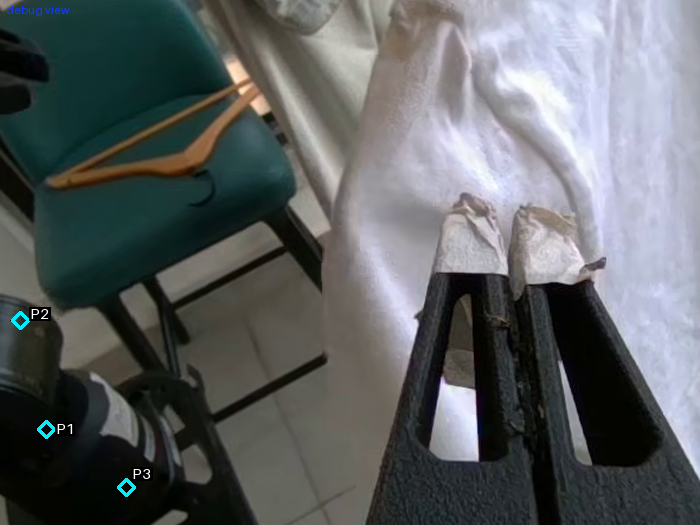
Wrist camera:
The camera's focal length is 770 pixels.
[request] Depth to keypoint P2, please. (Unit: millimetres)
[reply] 449
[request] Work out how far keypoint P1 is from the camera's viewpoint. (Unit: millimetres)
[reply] 446
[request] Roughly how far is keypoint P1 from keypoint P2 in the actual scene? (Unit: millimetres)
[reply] 62
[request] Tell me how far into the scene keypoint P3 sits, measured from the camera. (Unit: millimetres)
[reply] 501
